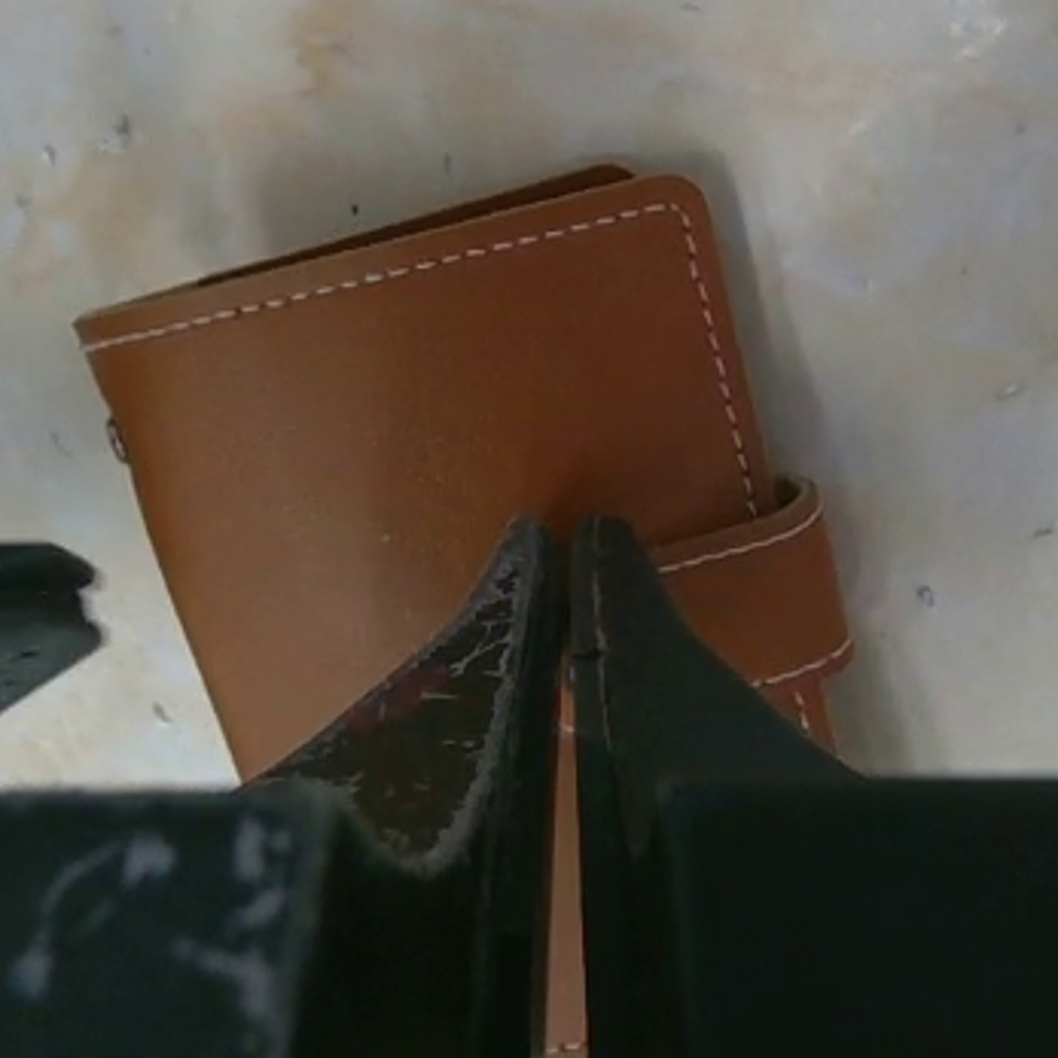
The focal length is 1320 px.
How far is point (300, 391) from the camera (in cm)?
15.2
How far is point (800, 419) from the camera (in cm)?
16.3
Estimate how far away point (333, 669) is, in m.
0.161
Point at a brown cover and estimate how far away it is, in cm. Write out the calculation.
Position in the image: (410, 385)
Edge pixels: (179, 607), (759, 441)
Size in the image = sqrt((759 - 179)^2 + (607 - 441)^2) = 603 px
Real size: about 7.3 cm
Depth = focal length * real size / size in the image = 1320 * 7.3 / 603 = 16.0 cm
